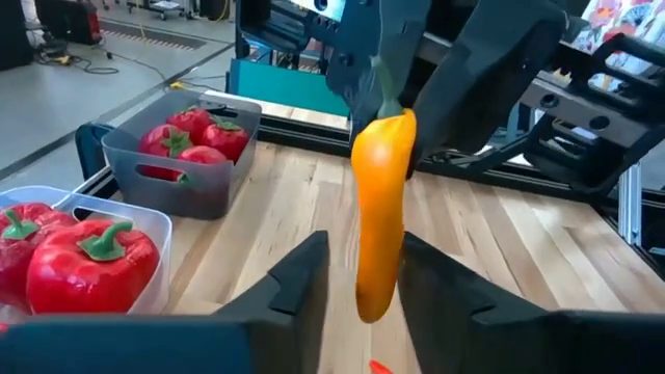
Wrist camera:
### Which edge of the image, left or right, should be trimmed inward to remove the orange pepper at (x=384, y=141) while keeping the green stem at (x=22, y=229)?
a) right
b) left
a

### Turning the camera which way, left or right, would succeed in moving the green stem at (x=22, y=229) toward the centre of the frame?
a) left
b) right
a

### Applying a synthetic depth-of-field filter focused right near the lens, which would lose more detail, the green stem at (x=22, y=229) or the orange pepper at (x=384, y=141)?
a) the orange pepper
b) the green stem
b

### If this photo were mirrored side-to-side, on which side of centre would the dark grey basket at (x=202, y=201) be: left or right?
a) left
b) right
b

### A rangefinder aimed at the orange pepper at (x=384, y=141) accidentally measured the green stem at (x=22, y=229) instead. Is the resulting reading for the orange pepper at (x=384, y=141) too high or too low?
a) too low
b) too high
b

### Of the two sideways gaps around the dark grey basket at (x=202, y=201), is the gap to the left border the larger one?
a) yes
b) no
b

